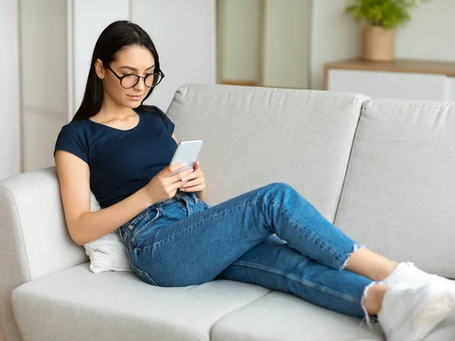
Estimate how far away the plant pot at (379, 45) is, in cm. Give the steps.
Edges: (379, 26), (379, 61)
Real span: about 19.5 cm
Span in pixels = 61 - 26 = 35 px
Focal length: about 810 px
Depth = focal length * real span / span in pixels = 810 * 19.5 / 35 = 451.3 cm
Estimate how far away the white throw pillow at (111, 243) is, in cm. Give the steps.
Edges: (91, 193), (113, 271)
Real span: about 23.4 cm
Span in pixels = sqrt((113 - 91)^2 + (271 - 193)^2) = 81 px
Depth = focal length * real span / span in pixels = 810 * 23.4 / 81 = 234.0 cm
